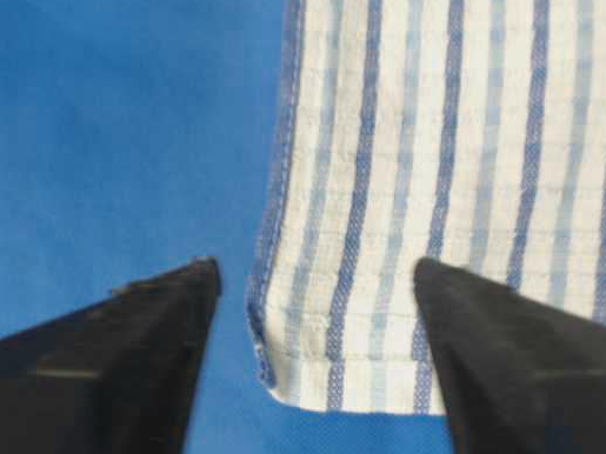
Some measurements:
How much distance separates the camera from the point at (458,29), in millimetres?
248 mm.
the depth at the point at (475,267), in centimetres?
23.9 cm.
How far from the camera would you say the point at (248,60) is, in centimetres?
25.9 cm.
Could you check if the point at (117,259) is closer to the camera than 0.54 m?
Yes.
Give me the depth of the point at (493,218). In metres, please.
0.239 m.
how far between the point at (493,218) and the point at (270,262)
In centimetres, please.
7.3 cm.
